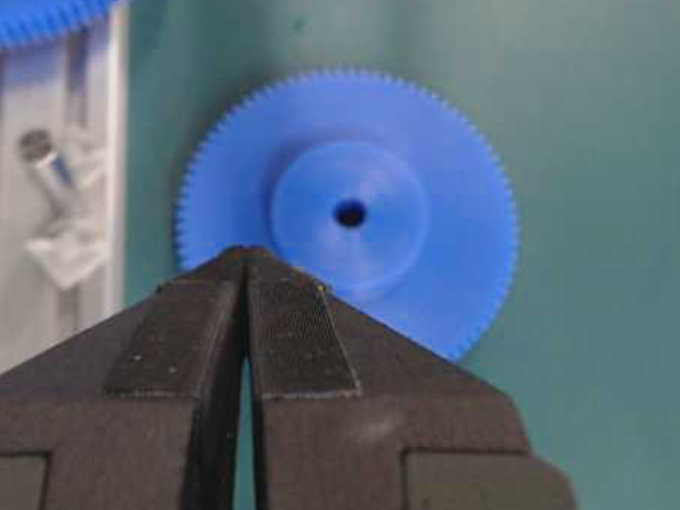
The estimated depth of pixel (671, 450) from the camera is 13.4 in.
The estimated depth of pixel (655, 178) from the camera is 14.8 in.
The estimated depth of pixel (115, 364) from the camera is 4.1 in.
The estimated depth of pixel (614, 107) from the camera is 15.1 in.
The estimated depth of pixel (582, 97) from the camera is 15.1 in.
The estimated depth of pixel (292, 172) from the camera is 13.3 in.
